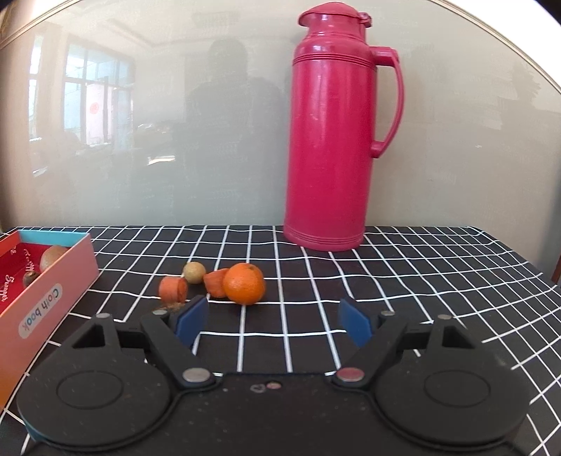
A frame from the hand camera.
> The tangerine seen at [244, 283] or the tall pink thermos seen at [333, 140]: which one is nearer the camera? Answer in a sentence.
Measured from the camera, the closer of the tangerine seen at [244, 283] and the tall pink thermos seen at [333, 140] is the tangerine.
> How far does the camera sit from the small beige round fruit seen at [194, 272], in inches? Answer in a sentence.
Seen from the camera, the small beige round fruit seen at [194, 272] lies at a depth of 11.0 in.
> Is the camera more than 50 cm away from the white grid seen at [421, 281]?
no
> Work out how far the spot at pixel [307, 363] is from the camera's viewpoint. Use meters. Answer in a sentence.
The camera is separated from the spot at pixel [307, 363] by 0.193 m.
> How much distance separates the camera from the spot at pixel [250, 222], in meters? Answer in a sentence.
The distance between the lens and the spot at pixel [250, 222] is 0.494 m.
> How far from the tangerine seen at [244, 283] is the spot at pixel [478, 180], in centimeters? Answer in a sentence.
A string stretched from the spot at pixel [478, 180] to the tangerine seen at [244, 283] would measure 60.2 cm.
